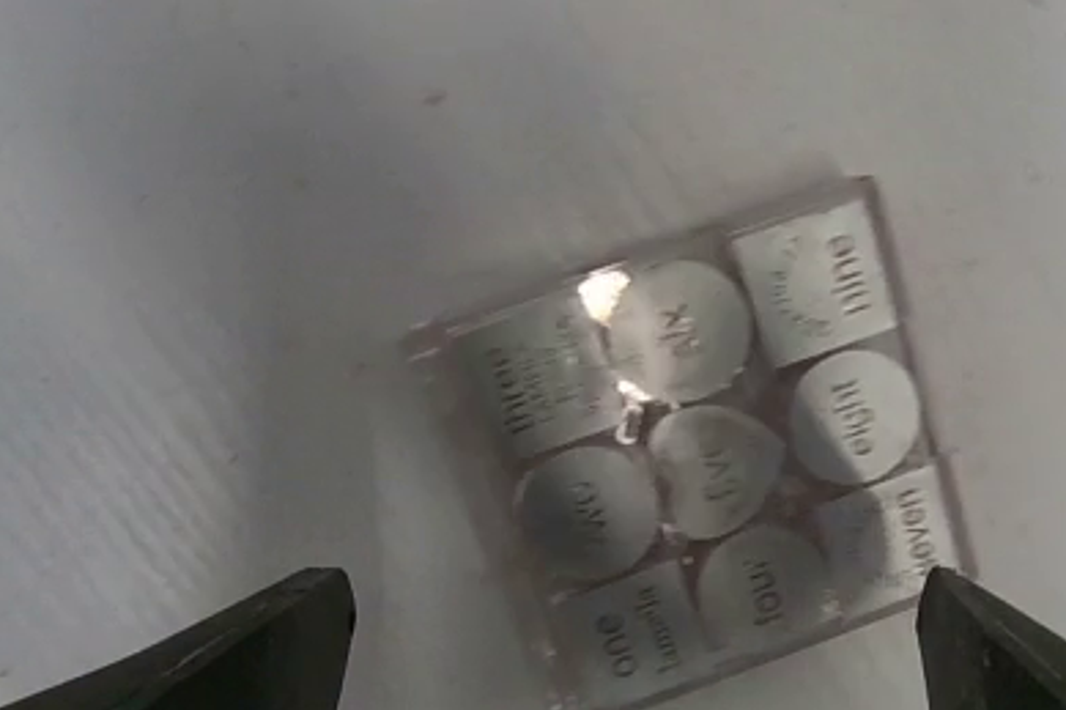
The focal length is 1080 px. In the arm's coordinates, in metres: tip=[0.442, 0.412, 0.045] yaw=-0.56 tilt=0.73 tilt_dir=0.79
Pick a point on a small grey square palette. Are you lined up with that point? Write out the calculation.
Small grey square palette: pixel (691, 459)
Going straight down, the gripper lands at: (620, 570)
Gap right in the picture: about 0.010 m
Gap up in the picture: about 0.017 m
Picture right, in the arm's axes = (cos(yaw), sin(yaw)) = (cos(-0.56), sin(-0.56)) = (0.847, -0.531)
Picture up, in the arm's axes = (-sin(yaw), cos(yaw)) = (0.531, 0.847)
Move = gap right * picture right + gap up * picture up = 0.010 * (0.847, -0.531) + 0.017 * (0.531, 0.847) = (0.017, 0.009) m
Target = tip + move = (0.442, 0.412) + (0.017, 0.009) = (0.459, 0.421) m
Length of the move = sqrt(0.017^2 + 0.009^2) = 0.019 m
Lined up (within 0.02 m)? 0.019 < 0.02, so yes
